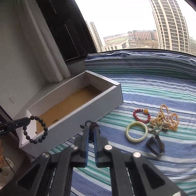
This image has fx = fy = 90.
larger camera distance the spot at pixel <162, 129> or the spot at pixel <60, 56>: spot at pixel <60, 56>
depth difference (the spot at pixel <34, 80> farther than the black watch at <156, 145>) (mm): 696
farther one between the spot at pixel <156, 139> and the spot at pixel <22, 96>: spot at pixel <22, 96>
